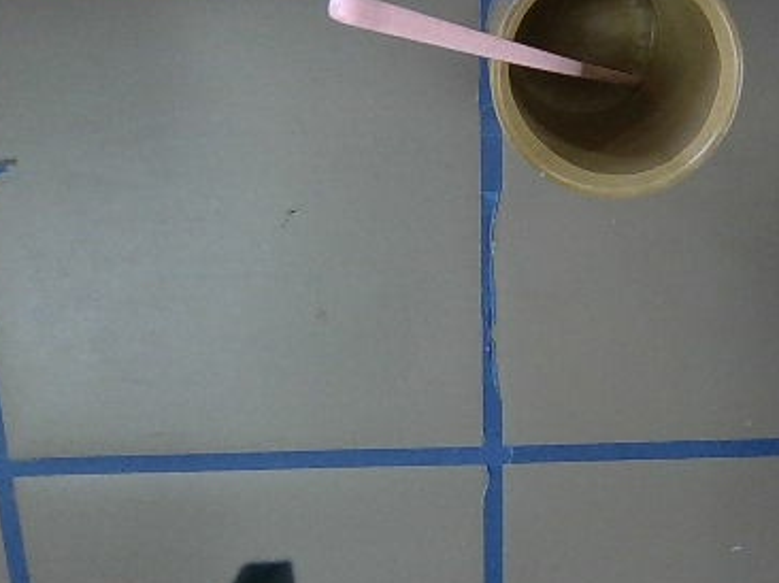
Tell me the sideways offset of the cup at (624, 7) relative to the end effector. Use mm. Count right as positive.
33
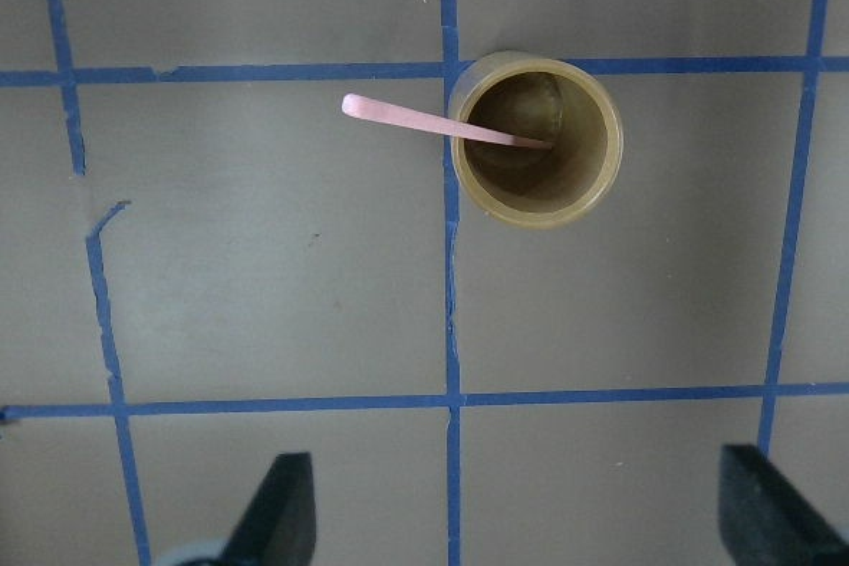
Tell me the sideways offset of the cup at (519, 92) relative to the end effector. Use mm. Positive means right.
23
